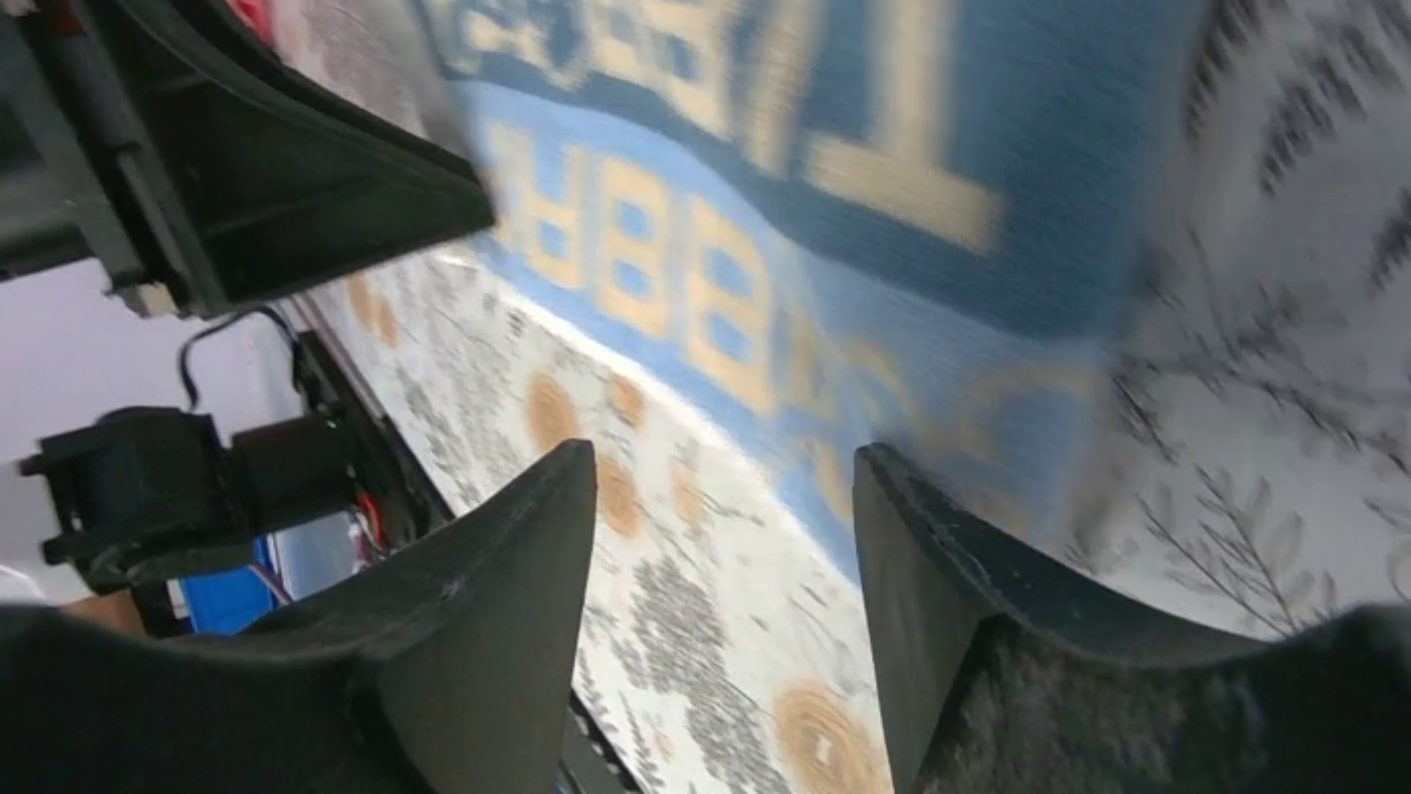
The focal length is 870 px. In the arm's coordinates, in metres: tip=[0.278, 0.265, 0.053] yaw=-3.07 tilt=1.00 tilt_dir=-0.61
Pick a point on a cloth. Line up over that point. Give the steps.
Cloth: pixel (1249, 326)
Spot straight below the gripper: (868, 403)
Gap right in the image ~ 0.061 m
Gap up in the image ~ 0.028 m
Image right, in the arm's axes = (cos(yaw), sin(yaw)) = (cos(-3.07), sin(-3.07)) = (-0.997, -0.072)
Image up, in the arm's axes = (-sin(yaw), cos(yaw)) = (0.072, -0.997)
Move = gap right * image right + gap up * image up = 0.061 * (-0.997, -0.072) + 0.028 * (0.072, -0.997) = (-0.059, -0.032) m
New position = tip + move = (0.278, 0.265) + (-0.059, -0.032) = (0.219, 0.233) m
Distance to move = sqrt((-0.059)**2 + (-0.032)**2) = 0.067 m
Lined up before moving (within 0.02 m)? 0.067 >= 0.02, so no
